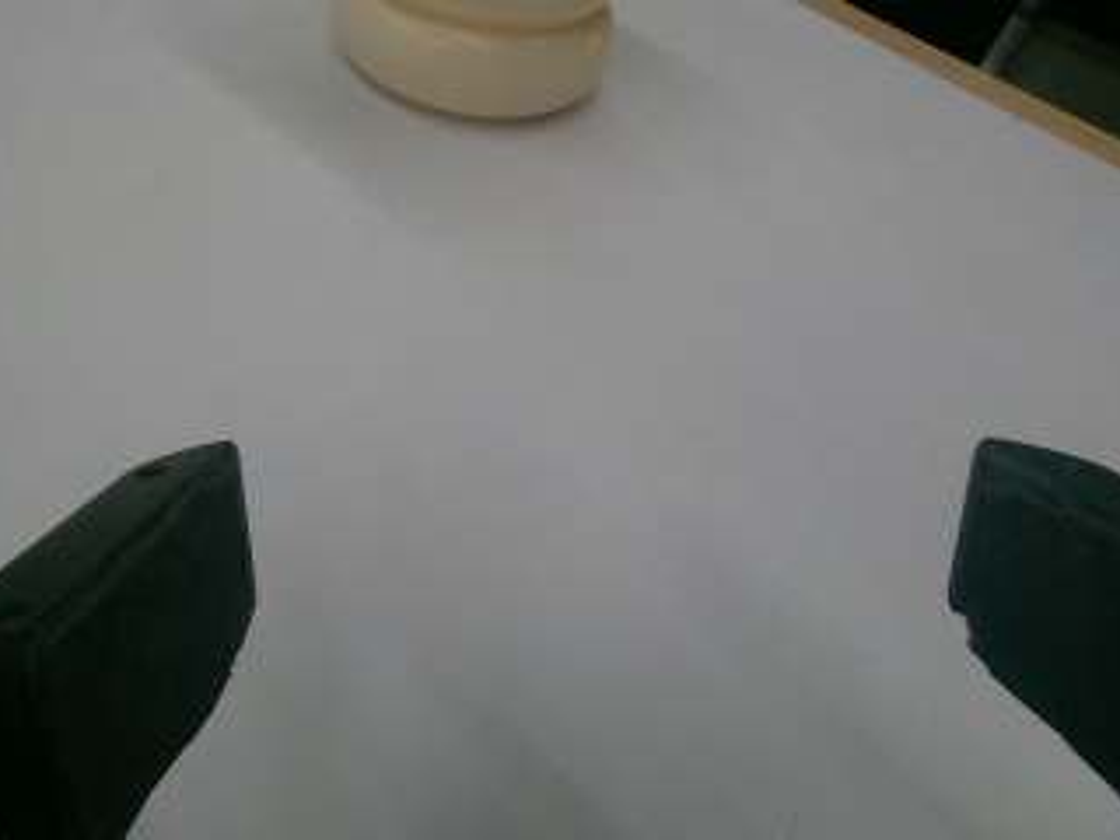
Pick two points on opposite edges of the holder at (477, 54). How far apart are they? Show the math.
Physical size: about 8.8 cm
Edge pixels: (351, 61), (607, 61)
Apparent size = 607 - 351 = 256 px
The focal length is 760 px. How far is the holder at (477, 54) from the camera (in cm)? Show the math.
Depth = focal length * physical size / apparent size = 760 * 8.8 / 256 = 26.1 cm
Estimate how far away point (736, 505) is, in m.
0.181
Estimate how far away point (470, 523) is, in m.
0.163
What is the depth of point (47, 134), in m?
0.217
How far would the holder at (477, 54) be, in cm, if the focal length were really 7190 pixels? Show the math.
Depth = focal length * physical size / apparent size = 7190 * 8.8 / 256 = 247.2 cm
